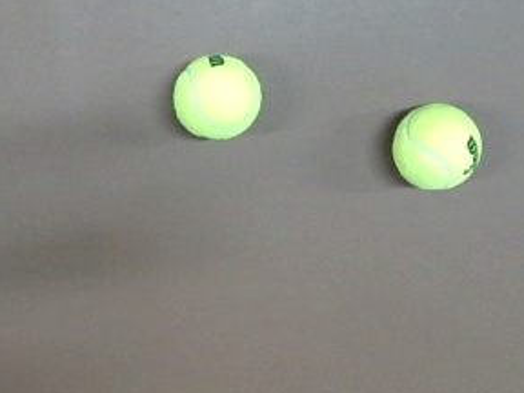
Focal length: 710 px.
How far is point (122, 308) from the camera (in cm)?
62.0
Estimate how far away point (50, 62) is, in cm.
57.7
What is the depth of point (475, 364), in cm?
63.3
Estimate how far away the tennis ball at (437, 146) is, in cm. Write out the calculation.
True size ≈ 6.4 cm
Edges: (393, 146), (481, 146)
Size in the image = 481 - 393 = 88 px
Distance from the camera = focal length · true size / size in the image = 710 · 6.4 / 88 = 51.6 cm
